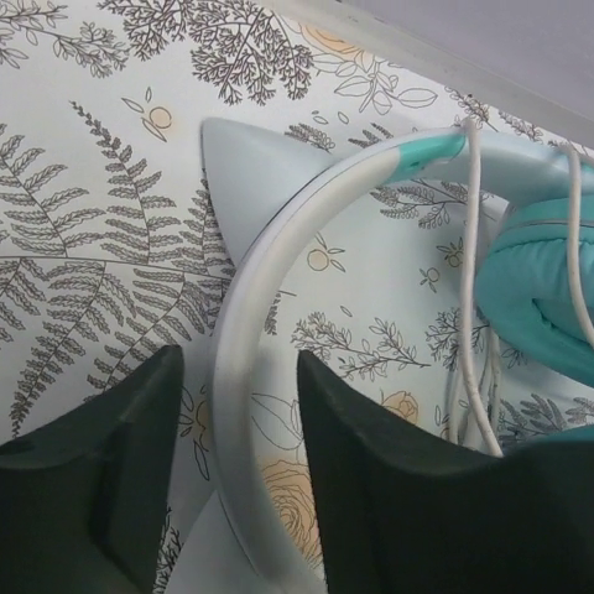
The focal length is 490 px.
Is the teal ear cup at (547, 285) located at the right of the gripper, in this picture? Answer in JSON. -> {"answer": true}
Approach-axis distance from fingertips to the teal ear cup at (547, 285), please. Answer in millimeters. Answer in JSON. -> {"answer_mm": 17}
